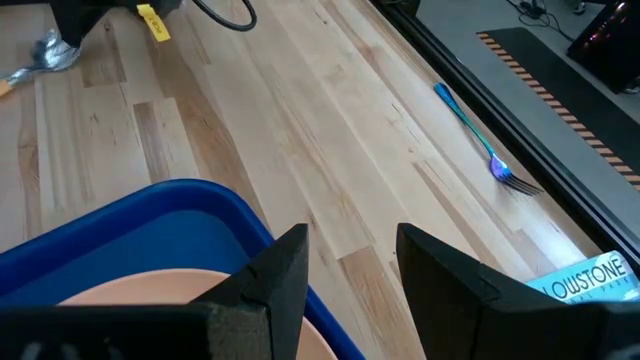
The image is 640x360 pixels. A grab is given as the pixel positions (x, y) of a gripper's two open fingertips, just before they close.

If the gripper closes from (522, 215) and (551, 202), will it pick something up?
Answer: No

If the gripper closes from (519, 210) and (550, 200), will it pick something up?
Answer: No

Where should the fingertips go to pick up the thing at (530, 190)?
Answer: [[511, 197], [542, 193]]

